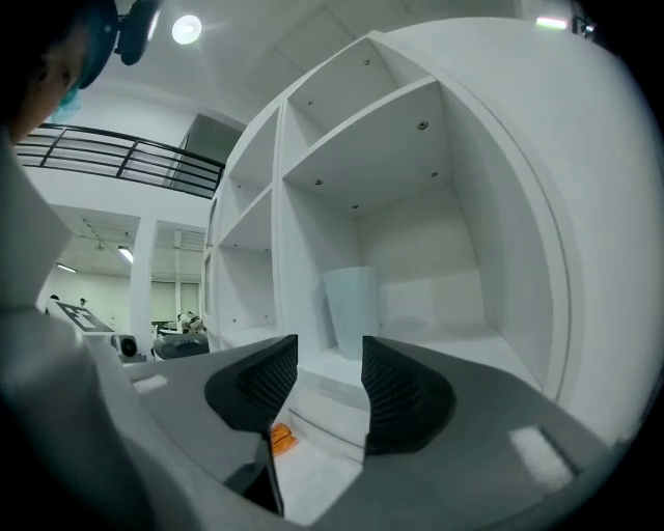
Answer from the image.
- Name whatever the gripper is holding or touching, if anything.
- Nothing; its jaws are open and empty.
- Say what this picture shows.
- A fisheye view from a gripper shows its open jaws in front of a white shelving unit with a pale, tapered container in one compartment.
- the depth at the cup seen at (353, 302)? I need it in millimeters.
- 195 mm
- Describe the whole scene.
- An open gripper with dark ridged fingertips faces a white shelving unit, where a pale, tapered container stands in one compartment and an orange object lies lower down. Part of a person's face is visible at the upper left. Behind is a bright indoor space with white walls, ceiling lights and an upper level with a black railing.
